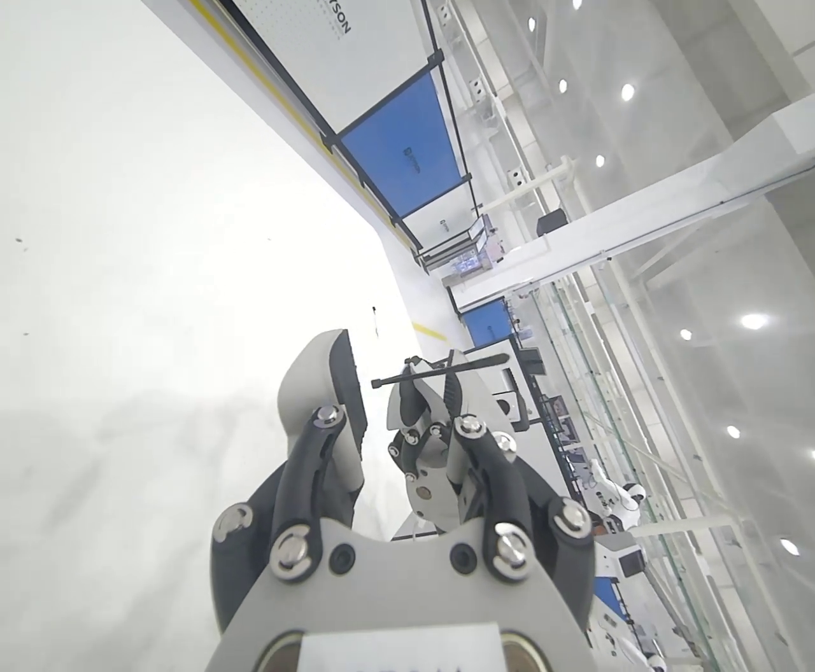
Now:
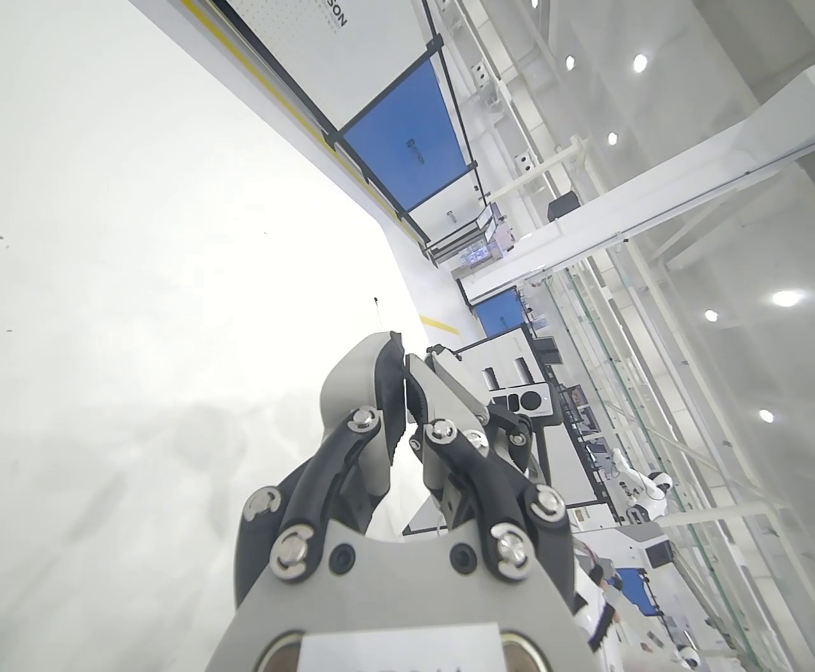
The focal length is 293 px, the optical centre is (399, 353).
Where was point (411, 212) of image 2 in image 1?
[405, 219]
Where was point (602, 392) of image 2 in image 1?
[582, 403]
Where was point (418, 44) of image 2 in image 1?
[419, 55]
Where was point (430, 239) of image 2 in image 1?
[423, 246]
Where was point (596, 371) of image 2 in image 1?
[577, 383]
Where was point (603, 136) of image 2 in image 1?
[591, 158]
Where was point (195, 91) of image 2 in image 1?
[204, 96]
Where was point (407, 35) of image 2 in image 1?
[409, 45]
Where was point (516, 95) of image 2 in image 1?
[510, 112]
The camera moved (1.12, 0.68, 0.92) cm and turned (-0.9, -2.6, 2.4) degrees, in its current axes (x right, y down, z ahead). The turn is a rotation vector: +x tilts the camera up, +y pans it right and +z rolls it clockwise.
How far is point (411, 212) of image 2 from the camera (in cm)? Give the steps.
Match in image 1: (405, 219)
Lens distortion: small
Without the rotation = (405, 219) rotated by (0.9, 2.6, -2.4) degrees = (413, 213)
Parallax in x = 413 - 411 = 2 px, too small to triangulate
Estimated depth ≈ 350.1 cm
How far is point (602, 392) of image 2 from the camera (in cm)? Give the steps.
Match in image 1: (582, 403)
Lens distortion: small
Without the rotation = (582, 403) rotated by (0.9, 2.6, -2.4) degrees = (602, 392)
Parallax in x = 602 - 602 = 0 px, too small to triangulate
Estimated depth ≈ 441.4 cm
